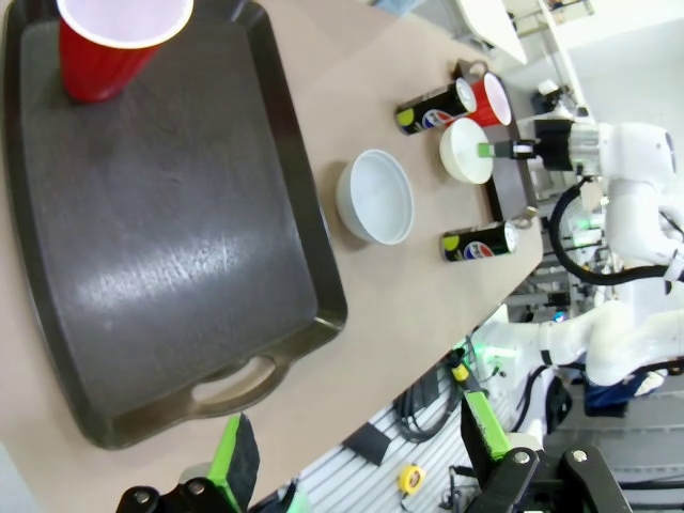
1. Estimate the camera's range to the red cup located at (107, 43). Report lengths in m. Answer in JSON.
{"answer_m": 0.170}
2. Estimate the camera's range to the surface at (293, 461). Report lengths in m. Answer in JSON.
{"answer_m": 0.369}
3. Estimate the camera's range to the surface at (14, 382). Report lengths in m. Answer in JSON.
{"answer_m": 0.211}
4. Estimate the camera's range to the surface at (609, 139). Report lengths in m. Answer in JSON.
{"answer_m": 0.393}
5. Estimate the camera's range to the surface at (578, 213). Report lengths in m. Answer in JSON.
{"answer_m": 2.455}
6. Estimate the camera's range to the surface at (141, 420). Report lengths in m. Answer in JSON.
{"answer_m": 0.273}
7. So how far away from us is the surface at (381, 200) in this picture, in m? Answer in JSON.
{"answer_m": 0.492}
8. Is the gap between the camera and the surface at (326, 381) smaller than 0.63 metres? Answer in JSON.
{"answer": true}
